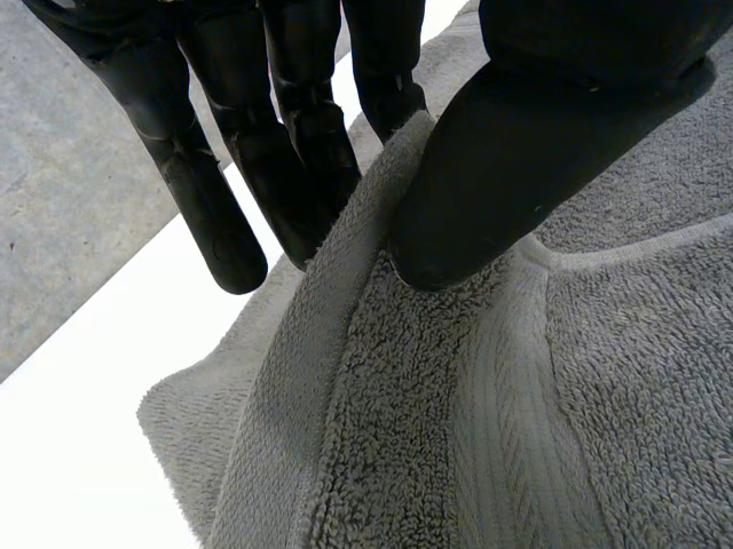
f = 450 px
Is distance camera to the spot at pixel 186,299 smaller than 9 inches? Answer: Nope.
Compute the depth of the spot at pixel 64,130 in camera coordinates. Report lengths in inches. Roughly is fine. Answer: Roughly 20 inches.
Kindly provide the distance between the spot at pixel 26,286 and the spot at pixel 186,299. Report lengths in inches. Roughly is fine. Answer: Roughly 9 inches.
